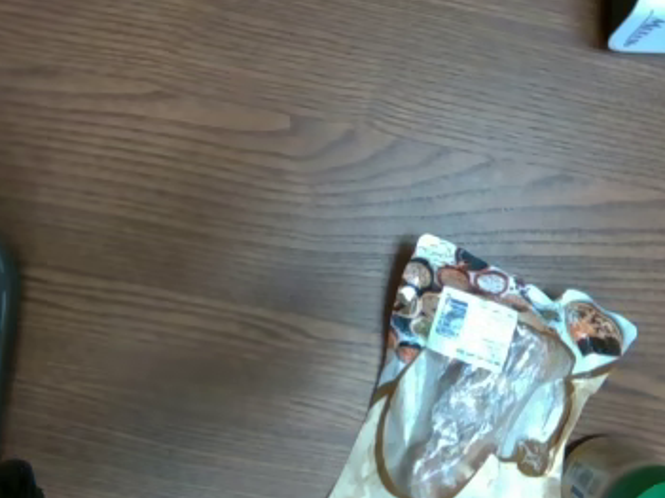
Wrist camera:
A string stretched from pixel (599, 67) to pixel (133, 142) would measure 304 millimetres.
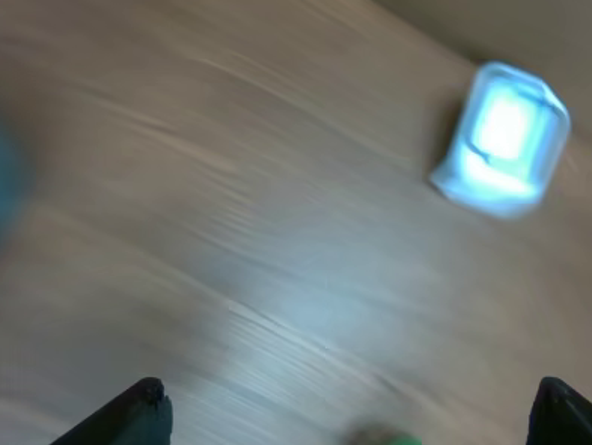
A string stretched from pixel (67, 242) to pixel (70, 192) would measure 47 millimetres.
